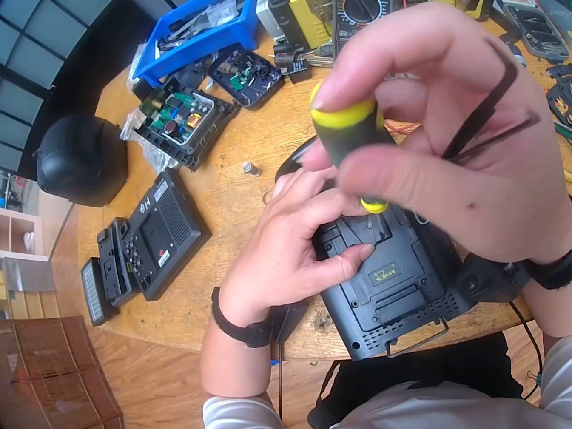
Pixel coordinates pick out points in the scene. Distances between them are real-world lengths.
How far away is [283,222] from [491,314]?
0.898ft

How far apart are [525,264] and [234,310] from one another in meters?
0.239

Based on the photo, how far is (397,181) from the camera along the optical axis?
0.079 metres

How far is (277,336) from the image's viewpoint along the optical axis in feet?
0.975

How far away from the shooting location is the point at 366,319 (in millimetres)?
207

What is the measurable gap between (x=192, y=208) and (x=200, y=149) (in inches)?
3.63

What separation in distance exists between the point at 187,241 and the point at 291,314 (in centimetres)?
19.1

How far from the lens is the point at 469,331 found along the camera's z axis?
23.7 cm

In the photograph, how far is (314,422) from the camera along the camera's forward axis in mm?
398

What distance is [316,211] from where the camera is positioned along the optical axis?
198mm

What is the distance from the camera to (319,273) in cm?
19.9

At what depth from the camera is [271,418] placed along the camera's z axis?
26.4 centimetres

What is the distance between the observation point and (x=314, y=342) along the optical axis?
314 mm

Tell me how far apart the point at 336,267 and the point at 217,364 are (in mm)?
201

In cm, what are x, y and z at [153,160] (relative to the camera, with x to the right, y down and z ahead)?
(-25.4, -9.7, 44.3)

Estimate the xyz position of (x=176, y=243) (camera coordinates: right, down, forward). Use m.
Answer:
(-0.173, 0.044, 0.381)

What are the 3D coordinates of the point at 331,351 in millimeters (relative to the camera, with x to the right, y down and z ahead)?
(51, 178, 304)
